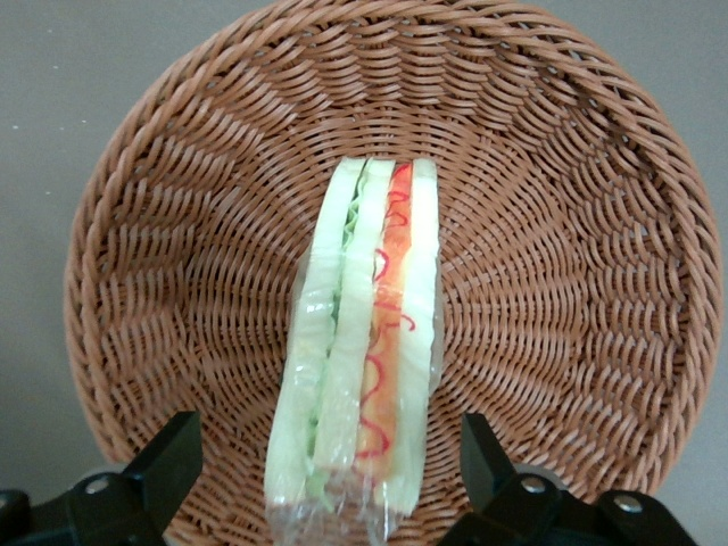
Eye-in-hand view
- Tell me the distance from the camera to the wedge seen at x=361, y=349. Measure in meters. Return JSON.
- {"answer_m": 0.150}
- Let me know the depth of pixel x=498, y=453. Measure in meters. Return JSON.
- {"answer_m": 0.120}
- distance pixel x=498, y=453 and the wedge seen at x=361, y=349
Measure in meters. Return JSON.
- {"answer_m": 0.054}
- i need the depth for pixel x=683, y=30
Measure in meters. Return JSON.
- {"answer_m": 0.230}
